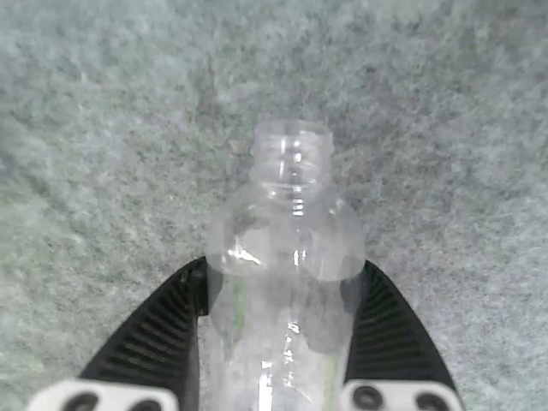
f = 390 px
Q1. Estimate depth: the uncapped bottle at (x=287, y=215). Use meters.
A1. 0.111 m

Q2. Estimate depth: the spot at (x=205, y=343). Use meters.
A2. 0.136 m

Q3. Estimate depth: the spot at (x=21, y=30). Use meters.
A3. 0.102 m

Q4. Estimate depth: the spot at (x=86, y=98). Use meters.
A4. 0.109 m

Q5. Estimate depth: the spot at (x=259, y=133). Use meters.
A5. 0.111 m

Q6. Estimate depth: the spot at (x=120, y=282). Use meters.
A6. 0.137 m

